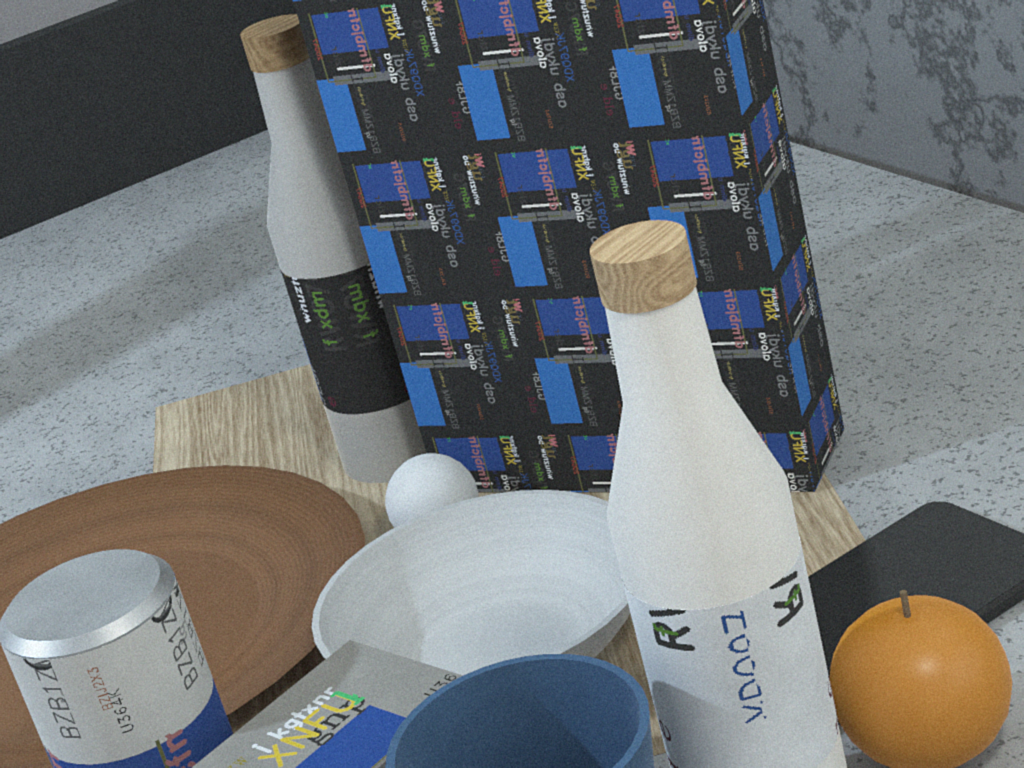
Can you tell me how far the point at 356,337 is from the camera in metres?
0.990

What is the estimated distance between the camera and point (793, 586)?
2.176ft

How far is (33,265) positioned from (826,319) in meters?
0.622

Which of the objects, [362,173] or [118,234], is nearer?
[362,173]

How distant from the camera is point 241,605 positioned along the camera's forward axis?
94.6cm

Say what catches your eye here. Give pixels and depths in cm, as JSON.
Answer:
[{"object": "bowl", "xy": [482, 584], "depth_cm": 90.3}]

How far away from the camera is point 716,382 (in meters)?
0.642

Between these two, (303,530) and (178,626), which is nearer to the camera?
(178,626)

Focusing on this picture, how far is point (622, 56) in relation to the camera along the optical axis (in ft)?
2.781

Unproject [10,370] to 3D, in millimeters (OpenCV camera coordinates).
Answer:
(-312, -8, 1277)

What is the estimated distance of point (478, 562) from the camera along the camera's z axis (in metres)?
0.907

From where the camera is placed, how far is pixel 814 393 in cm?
92.3

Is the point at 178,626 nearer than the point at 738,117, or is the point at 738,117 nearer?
the point at 178,626

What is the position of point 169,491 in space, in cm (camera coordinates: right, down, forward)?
(-17.4, 5.4, 104.1)

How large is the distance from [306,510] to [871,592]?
29.3cm

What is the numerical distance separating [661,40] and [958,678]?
291 millimetres

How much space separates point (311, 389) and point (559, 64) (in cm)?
34.3

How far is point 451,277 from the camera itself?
0.936 meters
